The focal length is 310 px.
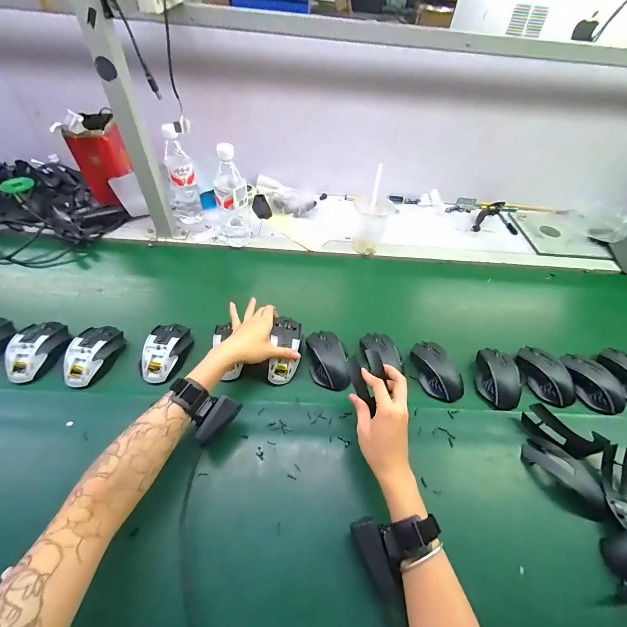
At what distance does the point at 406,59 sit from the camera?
2.450 feet

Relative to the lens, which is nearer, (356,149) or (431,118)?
(431,118)

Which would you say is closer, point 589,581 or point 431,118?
point 589,581

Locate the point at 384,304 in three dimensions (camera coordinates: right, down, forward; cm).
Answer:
(20.9, -2.6, 92.3)

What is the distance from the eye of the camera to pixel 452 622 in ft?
1.044

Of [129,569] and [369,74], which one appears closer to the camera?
[129,569]

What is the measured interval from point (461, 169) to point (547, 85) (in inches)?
9.22

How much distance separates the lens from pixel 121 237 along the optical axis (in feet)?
2.609

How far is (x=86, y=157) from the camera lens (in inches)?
29.24

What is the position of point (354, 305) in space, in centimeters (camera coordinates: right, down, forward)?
(12.4, -2.4, 95.0)

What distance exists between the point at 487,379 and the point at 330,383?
0.927 feet

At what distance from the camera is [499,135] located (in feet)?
2.716

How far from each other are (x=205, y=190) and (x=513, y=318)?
2.834 ft

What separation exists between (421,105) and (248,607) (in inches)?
41.05

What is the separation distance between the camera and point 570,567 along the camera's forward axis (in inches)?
16.16

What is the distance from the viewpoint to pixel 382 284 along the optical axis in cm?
91.7

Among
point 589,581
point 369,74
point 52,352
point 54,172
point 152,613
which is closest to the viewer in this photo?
point 152,613

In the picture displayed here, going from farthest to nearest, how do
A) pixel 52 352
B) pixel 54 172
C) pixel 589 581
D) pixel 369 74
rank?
1. pixel 54 172
2. pixel 369 74
3. pixel 52 352
4. pixel 589 581

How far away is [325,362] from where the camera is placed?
54.6 centimetres

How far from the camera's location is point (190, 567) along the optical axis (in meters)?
0.387

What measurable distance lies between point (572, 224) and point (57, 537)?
1.299m

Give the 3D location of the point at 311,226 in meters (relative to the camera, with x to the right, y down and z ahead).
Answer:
(-0.005, -0.235, 0.849)

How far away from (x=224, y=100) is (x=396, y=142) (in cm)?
46.3
